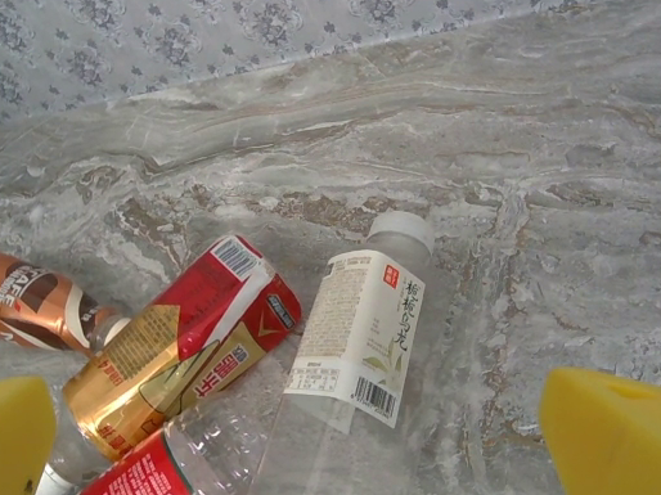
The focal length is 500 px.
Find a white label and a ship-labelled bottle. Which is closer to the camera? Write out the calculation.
White label: pixel (359, 332), depth ≈ 24.3 cm
Ship-labelled bottle: pixel (13, 300), depth ≈ 35.3 cm
Compare the depths: 24.3 < 35.3
Closer to the camera: white label
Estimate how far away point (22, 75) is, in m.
0.60
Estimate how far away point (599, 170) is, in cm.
34.9
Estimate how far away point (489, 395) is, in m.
0.28
